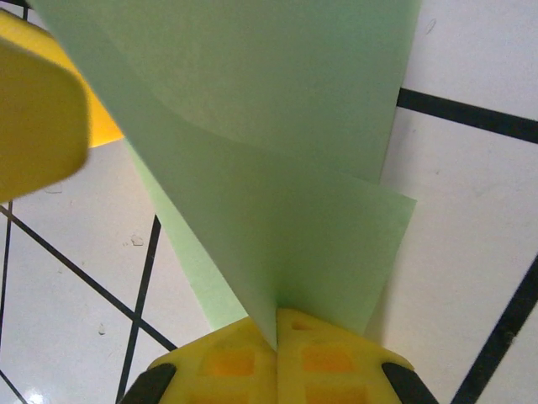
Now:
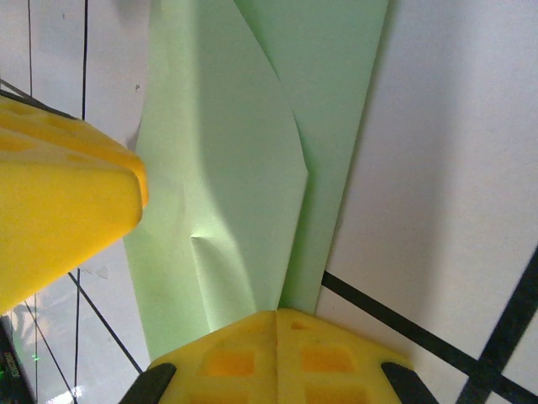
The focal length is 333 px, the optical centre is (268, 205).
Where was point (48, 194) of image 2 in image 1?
out of view
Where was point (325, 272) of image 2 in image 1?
[405, 90]
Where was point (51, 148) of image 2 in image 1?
out of view
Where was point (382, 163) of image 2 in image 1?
out of view
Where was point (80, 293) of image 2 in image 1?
[12, 224]
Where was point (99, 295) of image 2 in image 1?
[46, 218]
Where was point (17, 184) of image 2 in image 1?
out of view
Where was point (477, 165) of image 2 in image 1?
out of view
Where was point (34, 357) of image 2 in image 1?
out of view
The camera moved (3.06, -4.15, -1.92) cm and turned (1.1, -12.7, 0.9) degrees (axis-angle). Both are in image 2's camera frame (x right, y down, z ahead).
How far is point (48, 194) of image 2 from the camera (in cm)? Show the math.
Match in image 1: out of view, so can't triangulate
Estimated depth ~ 6.8 cm
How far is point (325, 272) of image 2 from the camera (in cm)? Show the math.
Match in image 1: (405, 90)
Lens distortion: small
Corrected for the turn = (405, 90) rotated by (-1.1, 12.7, -0.9) degrees = (498, 80)
Disparity in y = 80 - 272 = -192 px
Pixels from centre = 80 - 205 = -125 px
Depth = (focal length * move down - pixels from centre * move ahead) / disparity = (333 * (-4.15) - (-125) * (-1.92)) / (-192) = (-1381.95 - 240) / (-192) = -1621.95 / (-192) = 8.4 cm
